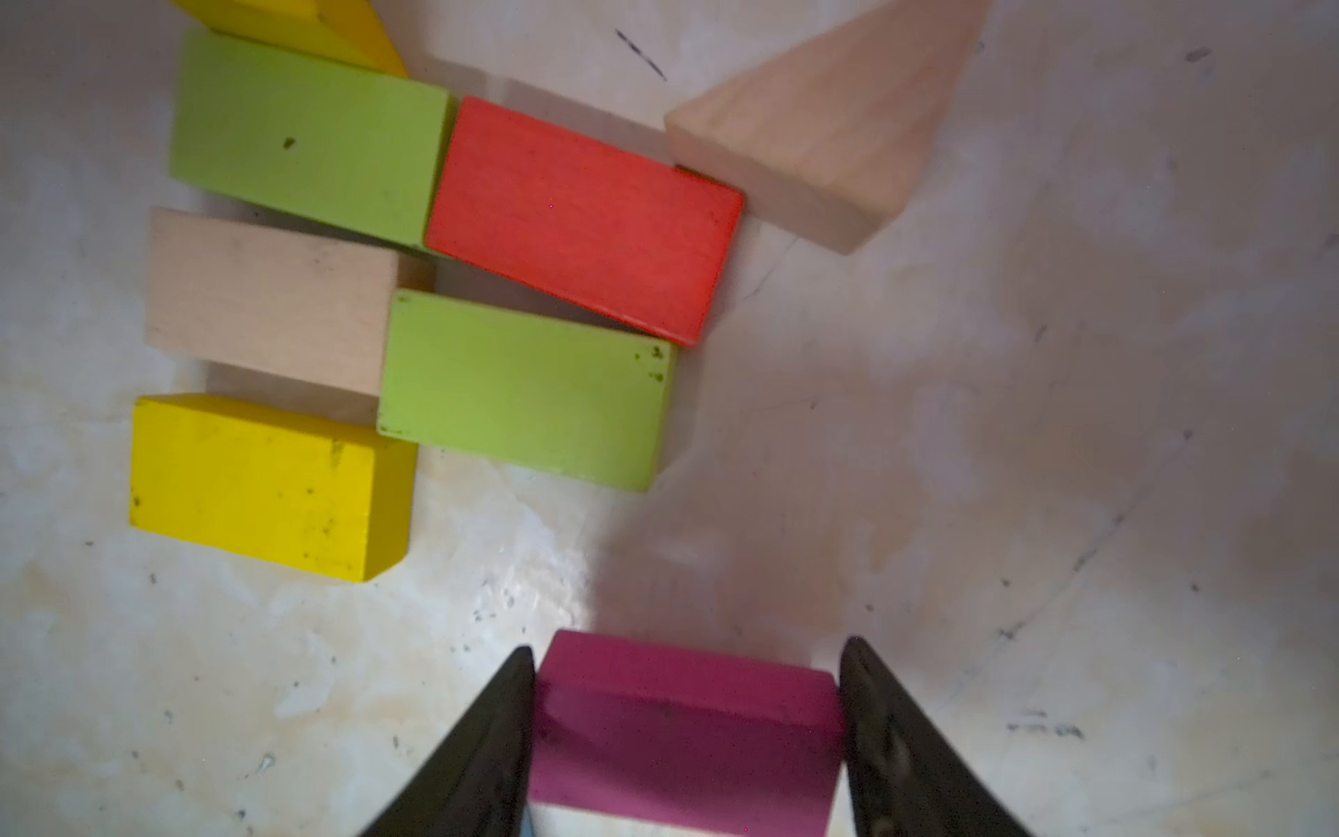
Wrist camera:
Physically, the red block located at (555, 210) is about 6.0 centimeters in length.
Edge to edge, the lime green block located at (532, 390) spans 3.0 centimeters.
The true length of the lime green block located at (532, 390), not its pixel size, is 6.2 centimeters.
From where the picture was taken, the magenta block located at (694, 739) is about 8.7 centimeters away.
